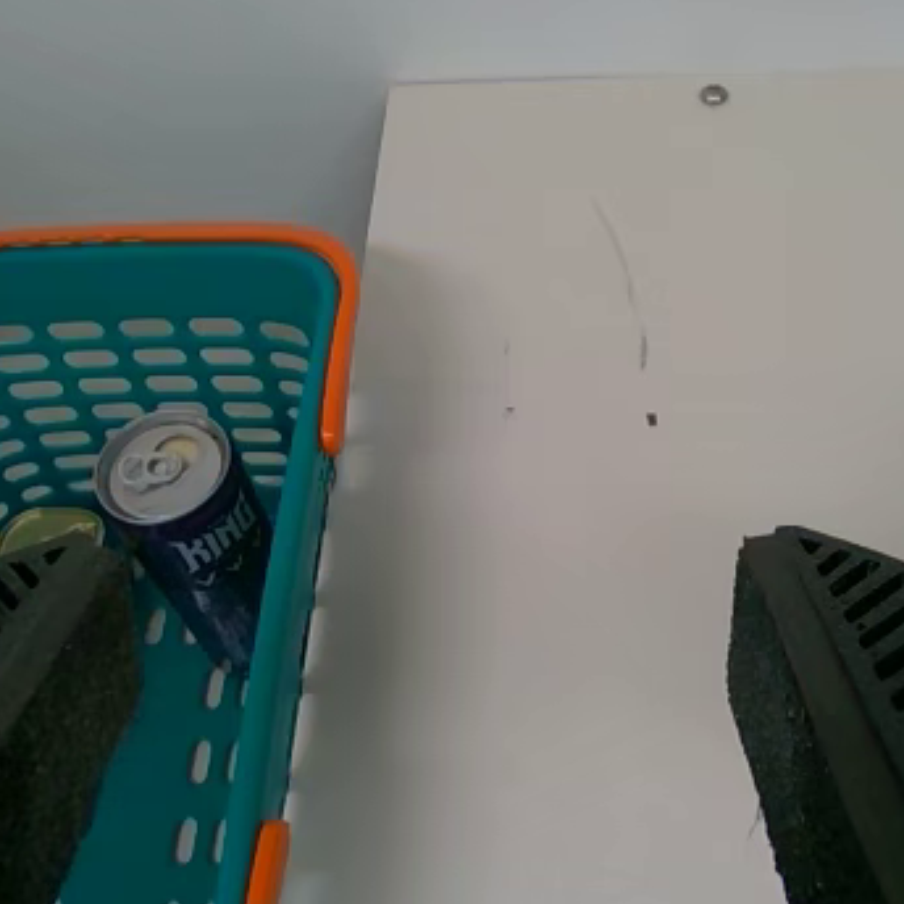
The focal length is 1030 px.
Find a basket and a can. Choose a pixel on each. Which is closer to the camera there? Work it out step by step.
Basket: at (282, 618), depth ≈ 30.8 cm
Can: at (211, 532), depth ≈ 40.4 cm
Comparison: 30.8 < 40.4
Closer: basket
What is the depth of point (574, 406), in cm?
42.4
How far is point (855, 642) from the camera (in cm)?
9.7
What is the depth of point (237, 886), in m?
0.264
